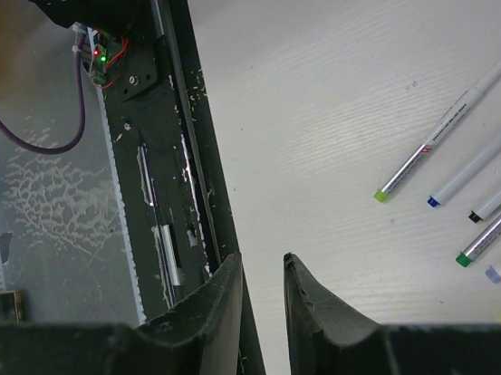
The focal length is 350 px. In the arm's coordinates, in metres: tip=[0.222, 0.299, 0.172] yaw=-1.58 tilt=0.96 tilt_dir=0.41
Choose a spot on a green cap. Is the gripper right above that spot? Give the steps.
Green cap: at (463, 260)
Spot straight below the gripper: (362, 232)
Offset right in the picture ≈ 0.073 m
Offset up in the picture ≈ -0.016 m
Picture right, in the arm's axes = (cos(yaw), sin(yaw)) = (cos(-1.58), sin(-1.58)) = (-0.009, -1.000)
Picture up, in the arm's axes = (-sin(yaw), cos(yaw)) = (1.000, -0.009)
Move = offset right × picture right + offset up × picture up = 0.073 × (-0.009, -1.000) + (-0.016) × (1.000, -0.009) = (-0.017, -0.073) m
Target = tip + move = (0.222, 0.299) + (-0.017, -0.073) = (0.205, 0.226) m
Distance to move = √((-0.017)² + (-0.073)²) = 0.075 m
Lined up (within 0.02 m)? 0.075 ≥ 0.02, so no
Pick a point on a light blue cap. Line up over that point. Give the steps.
Light blue cap: at (491, 274)
Spot straight below the gripper: (362, 232)
Offset right in the picture ≈ 0.090 m
Offset up in the picture ≈ -0.025 m
Picture right, in the arm's axes = (cos(yaw), sin(yaw)) = (cos(-1.58), sin(-1.58)) = (-0.009, -1.000)
Picture up, in the arm's axes = (-sin(yaw), cos(yaw)) = (1.000, -0.009)
Move = offset right × picture right + offset up × picture up = 0.090 × (-0.009, -1.000) + (-0.025) × (1.000, -0.009) = (-0.026, -0.090) m
Target = tip + move = (0.222, 0.299) + (-0.026, -0.090) = (0.196, 0.209) m
Distance to move = √((-0.026)² + (-0.090)²) = 0.094 m
Lined up to begin with (within 0.02 m)? 0.094 ≥ 0.02, so no
